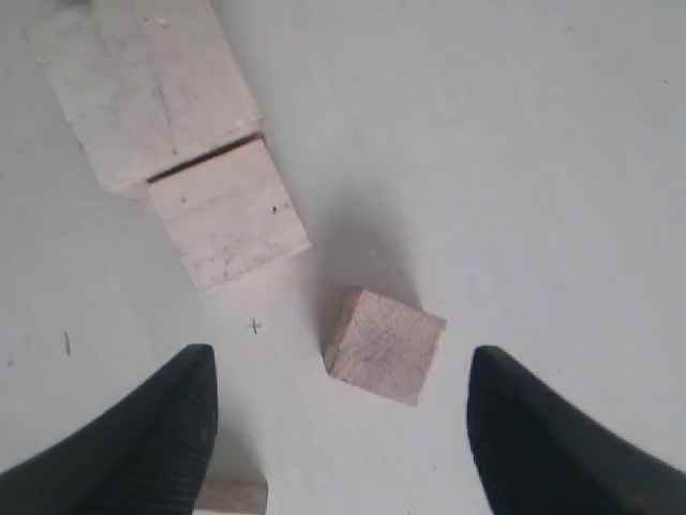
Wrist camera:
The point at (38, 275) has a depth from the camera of 30 centimetres.
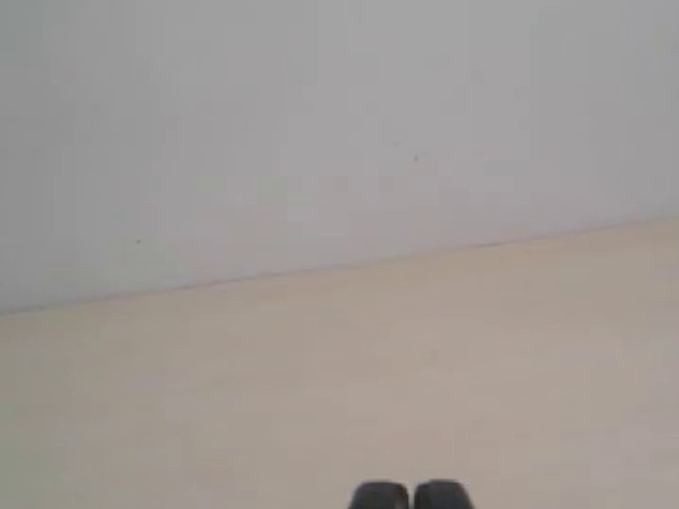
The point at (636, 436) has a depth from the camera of 46 centimetres.
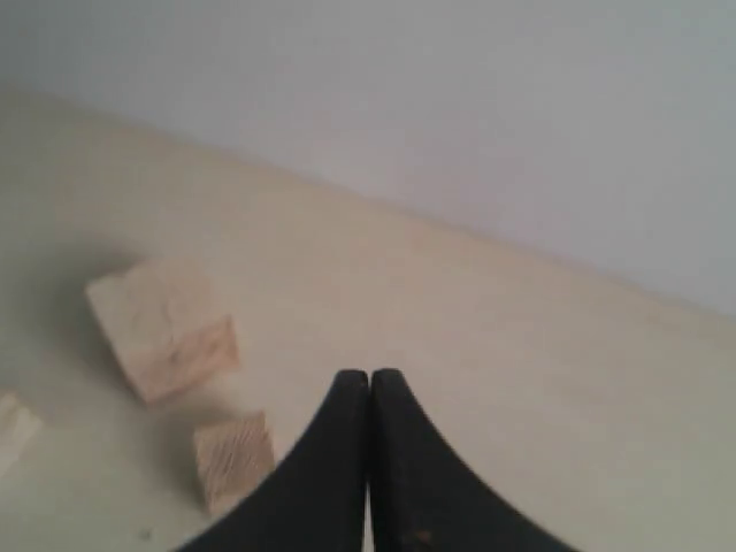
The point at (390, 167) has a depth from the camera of 52 centimetres.
